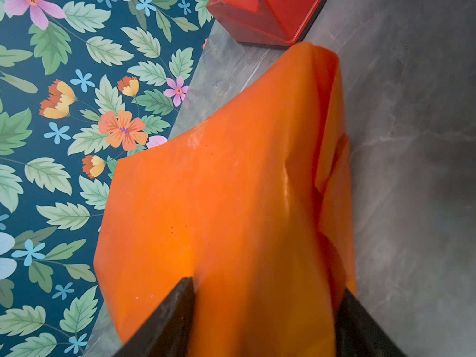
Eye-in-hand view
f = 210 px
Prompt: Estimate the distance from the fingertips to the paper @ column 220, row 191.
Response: About 46 mm.

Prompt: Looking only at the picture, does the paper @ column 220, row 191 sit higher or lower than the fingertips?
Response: Higher.

